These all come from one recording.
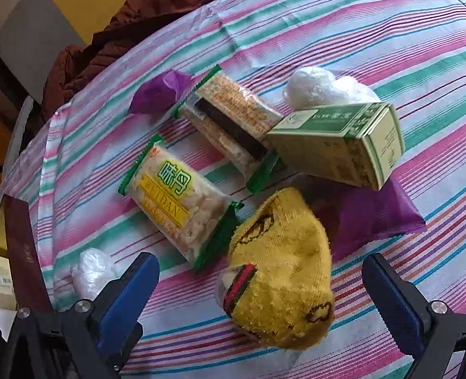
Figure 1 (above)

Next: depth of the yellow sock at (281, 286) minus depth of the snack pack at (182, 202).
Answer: roughly -2.7 in
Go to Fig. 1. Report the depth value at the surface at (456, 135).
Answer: roughly 4.7 in
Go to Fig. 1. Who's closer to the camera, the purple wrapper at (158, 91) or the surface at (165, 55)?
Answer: the purple wrapper at (158, 91)
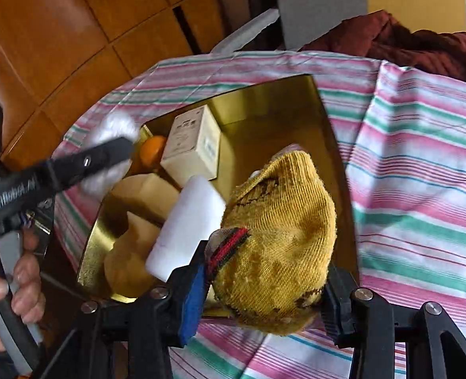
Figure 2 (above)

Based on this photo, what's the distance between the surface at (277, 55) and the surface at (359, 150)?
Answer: roughly 12.9 in
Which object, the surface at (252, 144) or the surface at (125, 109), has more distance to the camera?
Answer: the surface at (125, 109)
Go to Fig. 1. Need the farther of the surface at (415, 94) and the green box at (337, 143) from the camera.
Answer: the surface at (415, 94)
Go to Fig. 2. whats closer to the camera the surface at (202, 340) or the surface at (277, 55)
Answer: the surface at (202, 340)
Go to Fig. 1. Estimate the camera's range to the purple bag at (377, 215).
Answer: roughly 4.1 in
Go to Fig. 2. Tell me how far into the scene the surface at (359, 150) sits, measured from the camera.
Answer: roughly 9.5 in
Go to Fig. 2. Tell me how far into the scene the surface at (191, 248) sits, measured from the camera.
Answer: roughly 7.7 in
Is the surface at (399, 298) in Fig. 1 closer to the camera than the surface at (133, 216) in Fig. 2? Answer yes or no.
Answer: yes
